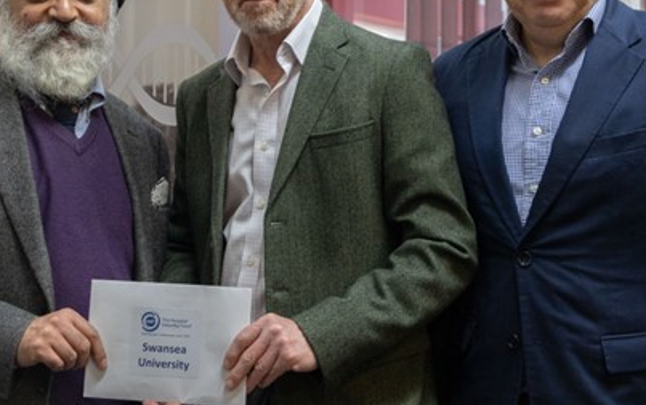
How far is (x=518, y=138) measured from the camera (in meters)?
2.02

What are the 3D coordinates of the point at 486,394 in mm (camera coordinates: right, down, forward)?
(292, 344, 2036)

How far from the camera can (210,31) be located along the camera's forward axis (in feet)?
11.2

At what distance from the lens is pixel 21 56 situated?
79.9 inches

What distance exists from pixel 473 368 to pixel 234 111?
65 centimetres

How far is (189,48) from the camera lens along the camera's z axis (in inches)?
131

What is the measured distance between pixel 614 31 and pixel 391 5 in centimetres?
215

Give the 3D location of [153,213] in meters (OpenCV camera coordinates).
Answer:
(-0.32, 0.02, 2.15)

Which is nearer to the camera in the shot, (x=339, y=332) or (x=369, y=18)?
(x=339, y=332)

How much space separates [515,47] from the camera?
2.10 m

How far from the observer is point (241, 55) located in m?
2.13

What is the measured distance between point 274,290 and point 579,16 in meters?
0.72

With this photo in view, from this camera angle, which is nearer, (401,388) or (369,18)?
(401,388)

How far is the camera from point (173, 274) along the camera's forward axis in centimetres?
214

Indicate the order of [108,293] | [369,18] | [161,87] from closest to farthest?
[108,293]
[161,87]
[369,18]

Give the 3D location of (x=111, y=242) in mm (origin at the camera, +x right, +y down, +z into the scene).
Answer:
(-386, 73, 2057)

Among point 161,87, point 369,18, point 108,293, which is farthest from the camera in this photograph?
point 369,18

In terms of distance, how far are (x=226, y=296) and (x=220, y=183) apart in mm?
265

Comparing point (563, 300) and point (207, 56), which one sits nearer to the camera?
point (563, 300)

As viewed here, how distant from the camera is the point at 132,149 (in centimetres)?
214

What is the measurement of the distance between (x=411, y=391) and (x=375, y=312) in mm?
208

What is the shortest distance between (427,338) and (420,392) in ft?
0.33

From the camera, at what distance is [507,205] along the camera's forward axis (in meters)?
1.99
